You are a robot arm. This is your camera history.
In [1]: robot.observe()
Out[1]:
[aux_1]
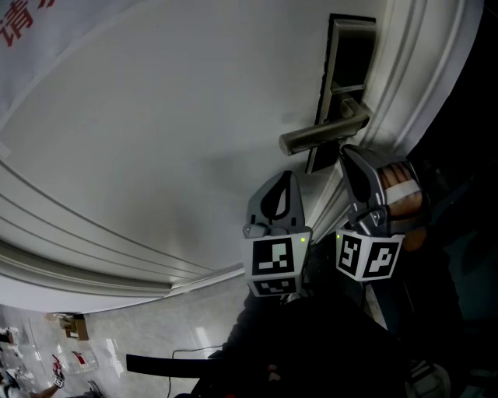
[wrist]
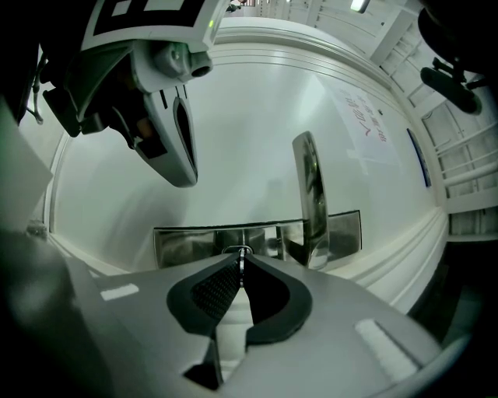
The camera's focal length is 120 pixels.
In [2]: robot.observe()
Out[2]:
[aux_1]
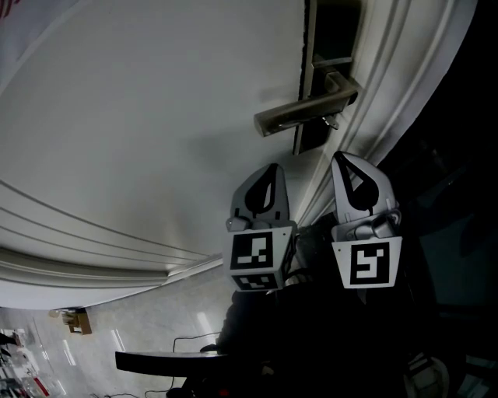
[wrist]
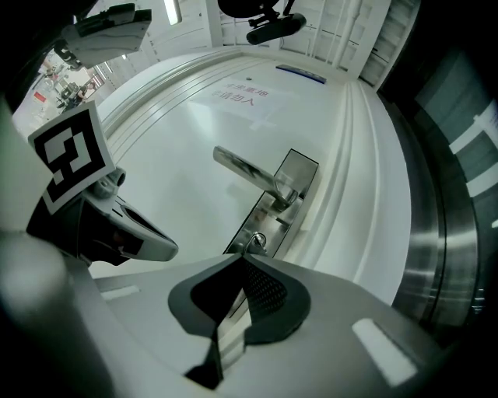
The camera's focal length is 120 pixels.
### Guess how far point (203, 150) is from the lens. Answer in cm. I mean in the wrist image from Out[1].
Somewhere near 17.2 cm.

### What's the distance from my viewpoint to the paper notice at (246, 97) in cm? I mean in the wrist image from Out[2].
It's about 30.7 cm away.

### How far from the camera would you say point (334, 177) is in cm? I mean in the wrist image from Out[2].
Its depth is about 18.5 cm.

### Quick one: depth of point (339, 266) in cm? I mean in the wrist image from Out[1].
That's 13.3 cm.

